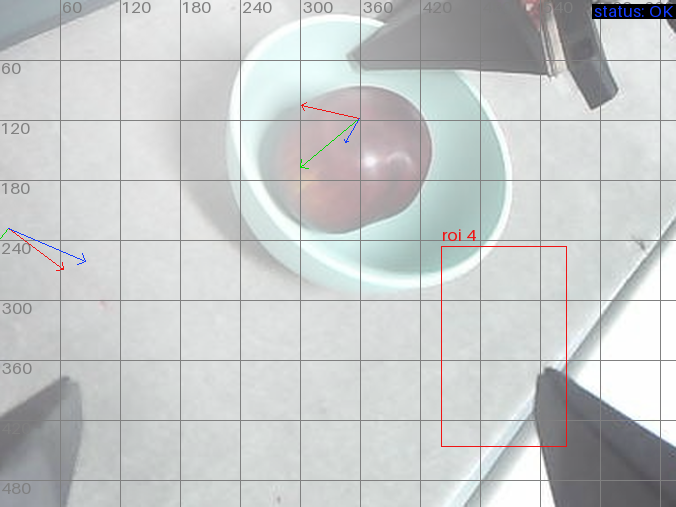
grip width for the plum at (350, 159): 6.5 centimeters
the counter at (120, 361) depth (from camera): 29.7 centimeters
